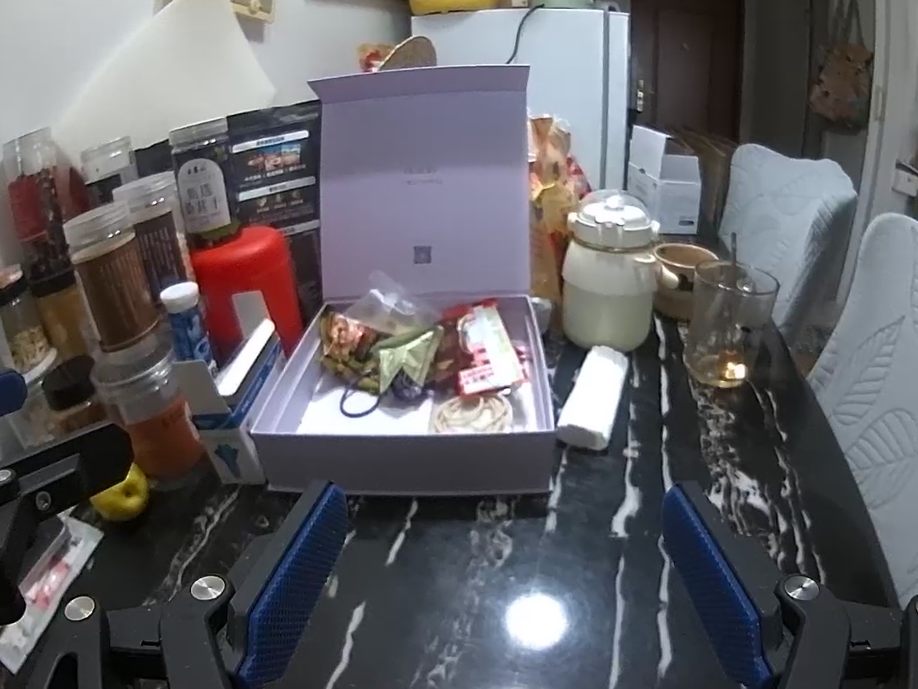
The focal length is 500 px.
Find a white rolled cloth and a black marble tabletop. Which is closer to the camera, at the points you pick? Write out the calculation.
White rolled cloth: pixel (591, 397), depth ≈ 42.3 cm
Black marble tabletop: pixel (516, 605), depth ≈ 27.3 cm
Depths: 27.3 < 42.3
Closer to the camera: black marble tabletop
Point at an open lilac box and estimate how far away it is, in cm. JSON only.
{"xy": [403, 453], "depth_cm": 33.1}
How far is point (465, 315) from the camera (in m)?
0.500
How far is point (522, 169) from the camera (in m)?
0.489
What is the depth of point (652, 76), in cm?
332.7
